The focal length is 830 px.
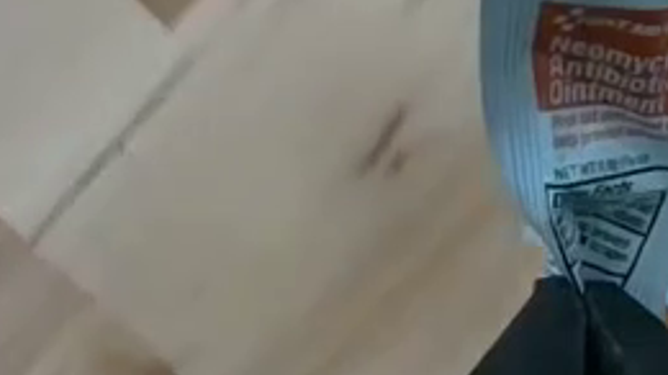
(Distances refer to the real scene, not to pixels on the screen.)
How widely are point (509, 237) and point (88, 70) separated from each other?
74 millimetres

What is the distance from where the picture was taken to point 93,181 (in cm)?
14.6

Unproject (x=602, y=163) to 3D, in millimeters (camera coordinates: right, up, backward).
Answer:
(34, 3, -103)

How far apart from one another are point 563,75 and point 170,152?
0.071m

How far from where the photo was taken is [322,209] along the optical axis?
0.472 ft

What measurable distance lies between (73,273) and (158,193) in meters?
0.019

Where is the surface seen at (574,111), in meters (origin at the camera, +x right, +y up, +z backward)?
(0.030, 0.010, -0.102)

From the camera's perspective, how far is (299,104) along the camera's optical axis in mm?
143

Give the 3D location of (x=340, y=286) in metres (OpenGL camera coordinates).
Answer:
(0.002, -0.017, -0.145)

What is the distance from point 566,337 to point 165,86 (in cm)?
8.6

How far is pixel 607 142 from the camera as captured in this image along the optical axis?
102mm

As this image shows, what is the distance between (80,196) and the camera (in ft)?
0.479

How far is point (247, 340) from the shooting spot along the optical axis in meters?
0.146

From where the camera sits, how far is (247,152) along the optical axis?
144 millimetres

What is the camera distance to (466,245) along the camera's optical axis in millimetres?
143

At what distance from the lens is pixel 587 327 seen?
86 mm

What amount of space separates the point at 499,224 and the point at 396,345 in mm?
27

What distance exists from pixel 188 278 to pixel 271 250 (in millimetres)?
14
